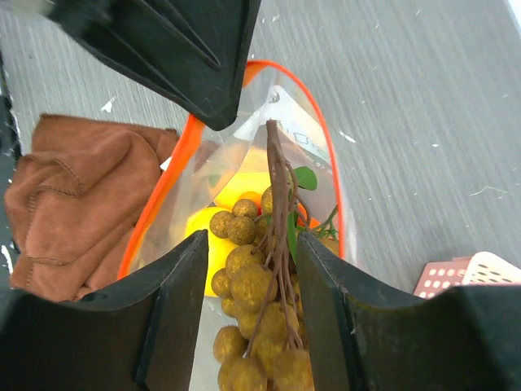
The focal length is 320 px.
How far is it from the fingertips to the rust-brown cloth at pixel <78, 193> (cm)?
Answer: About 22.2 centimeters.
